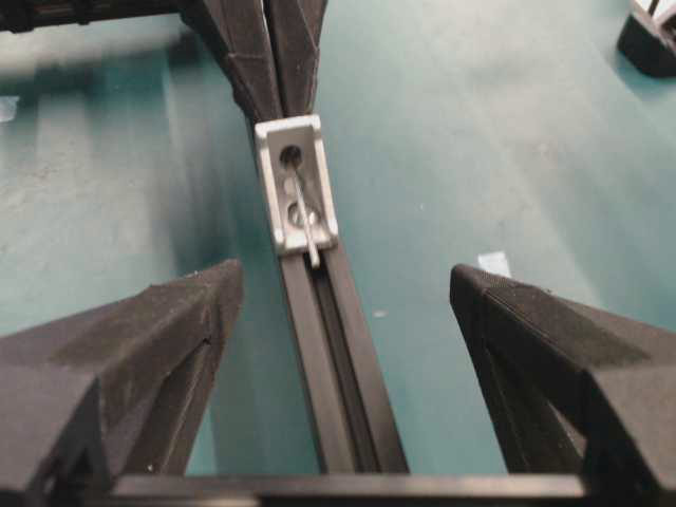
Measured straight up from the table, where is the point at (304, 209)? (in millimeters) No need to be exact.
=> 41 millimeters
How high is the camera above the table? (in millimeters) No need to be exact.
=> 192 millimeters
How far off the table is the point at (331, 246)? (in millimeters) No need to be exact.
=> 37 millimeters
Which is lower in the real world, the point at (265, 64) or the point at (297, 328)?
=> the point at (297, 328)
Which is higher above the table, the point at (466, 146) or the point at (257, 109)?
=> the point at (257, 109)
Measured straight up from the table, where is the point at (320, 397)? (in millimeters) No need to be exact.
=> 36 millimeters
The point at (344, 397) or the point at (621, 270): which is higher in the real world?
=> the point at (344, 397)
